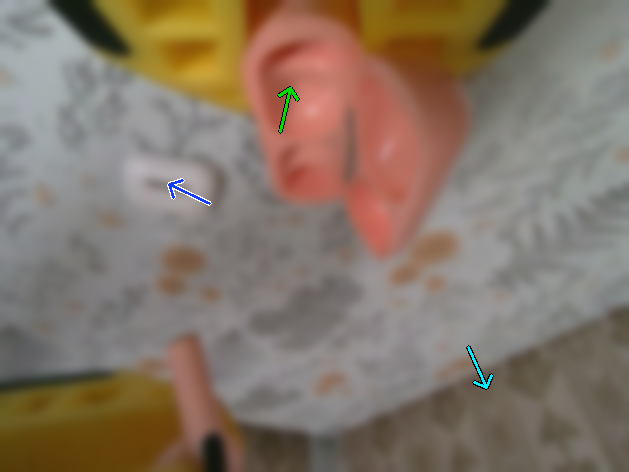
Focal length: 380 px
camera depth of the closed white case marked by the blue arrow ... 25 centimeters
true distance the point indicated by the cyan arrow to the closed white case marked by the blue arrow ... 52 centimeters
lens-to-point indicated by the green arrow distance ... 7 centimeters
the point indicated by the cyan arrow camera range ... 55 centimeters
